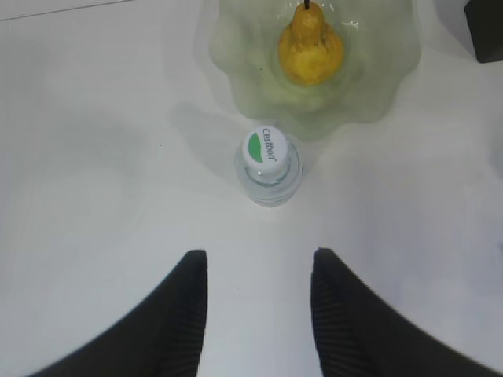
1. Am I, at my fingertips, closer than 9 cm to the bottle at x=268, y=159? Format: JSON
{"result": false}
